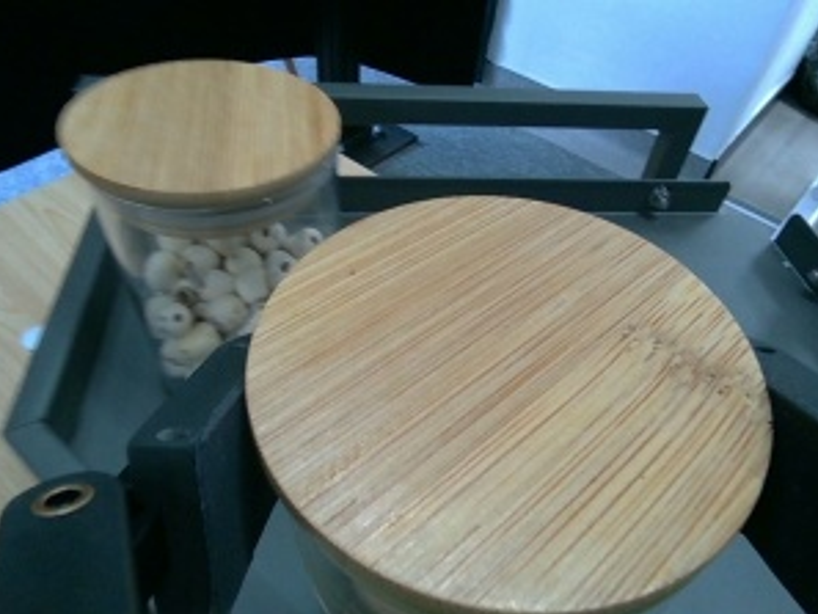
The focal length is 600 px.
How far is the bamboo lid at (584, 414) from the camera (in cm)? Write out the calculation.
Real size ≈ 5.4 cm
Edges: (255, 442), (766, 400)
Size in pixels = √((766 - 255)² + (442 - 400)²) = 513 px
Depth = focal length × real size / size in pixels = 600 × 5.4 / 513 = 6.3 cm
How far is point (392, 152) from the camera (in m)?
1.65
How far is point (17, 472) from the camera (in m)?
0.30
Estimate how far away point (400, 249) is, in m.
0.08
